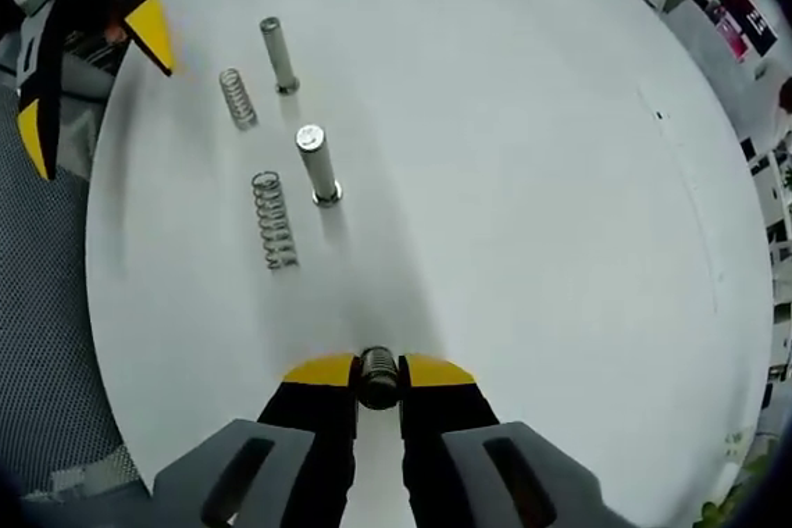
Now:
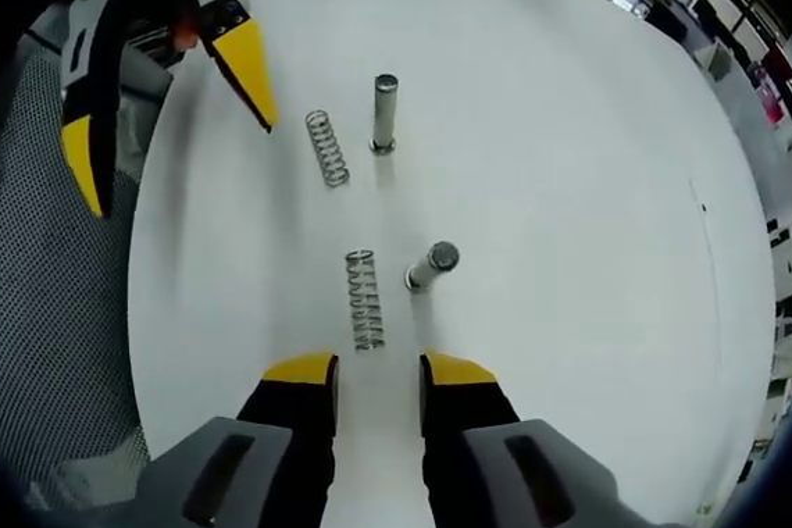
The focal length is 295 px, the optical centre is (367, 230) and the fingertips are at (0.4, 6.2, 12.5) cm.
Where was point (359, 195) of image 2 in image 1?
[266, 130]
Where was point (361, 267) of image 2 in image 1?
[268, 191]
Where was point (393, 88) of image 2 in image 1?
[276, 26]
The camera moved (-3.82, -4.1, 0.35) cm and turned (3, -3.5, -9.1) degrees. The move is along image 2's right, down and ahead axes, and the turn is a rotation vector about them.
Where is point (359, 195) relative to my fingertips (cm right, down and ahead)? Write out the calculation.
In image 1: (266, 130)
Lens distortion: too large to triangulate
Estimated depth: about 17.5 cm
Right of the camera = (x - centre x) * depth / focal length = (359 - 367) * 17.5 / 295 = -0.5 cm
Down from the camera = (y - centre y) * depth / focal length = (195 - 230) * 17.5 / 295 = -2.1 cm
Offset = (right, down, depth) - fingertips = (-0.5, -2.1, 17.5) - (0.4, 6.2, 12.5) = (-0.9, -8.3, 5.0) cm
Would the fingertips close on that exact spot? no
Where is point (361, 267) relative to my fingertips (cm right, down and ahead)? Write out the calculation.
In image 1: (268, 191)
Lens distortion: small
Corrected for the turn = (268, 191) rotated by (-3, 3.5, 9.1) degrees = (294, 194)
Parallax in y = 194 - 267 = -73 px
Pixels from centre = 194 - 230 = -36 px
Depth = (focal length * move down - pixels from centre * move ahead) / parallax = (295 * (-4.1) - (-36) * 0.35) / (-73) = (-1209.5 - (-12.6)) / (-73) = -1196.9 / (-73) = 16.4 cm
Right of the camera = (x - centre x) * depth / focal length = (361 - 367) * 16.4 / 295 = -0.3 cm
Down from the camera = (y - centre y) * depth / focal length = (267 - 230) * 16.4 / 295 = 2.1 cm
Offset = (right, down, depth) - fingertips = (-0.3, 2.1, 16.4) - (0.4, 6.2, 12.5) = (-0.7, -4.1, 3.9) cm
Would the fingertips close on that exact spot? no
